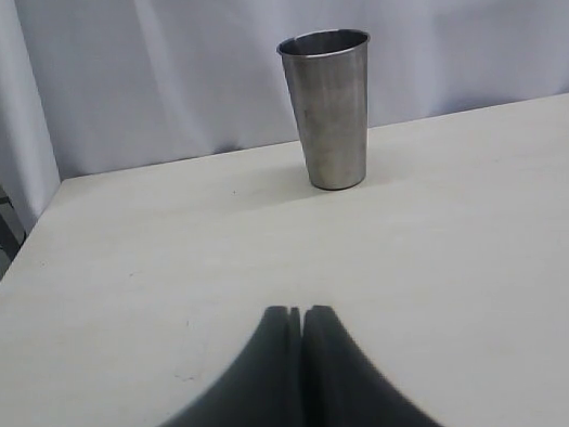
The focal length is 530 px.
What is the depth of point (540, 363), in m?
0.332
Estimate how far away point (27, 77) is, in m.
0.596
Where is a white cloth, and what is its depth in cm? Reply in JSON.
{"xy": [157, 66], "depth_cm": 61.8}
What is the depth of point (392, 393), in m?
0.081
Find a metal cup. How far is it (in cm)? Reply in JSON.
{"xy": [331, 110], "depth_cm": 50.6}
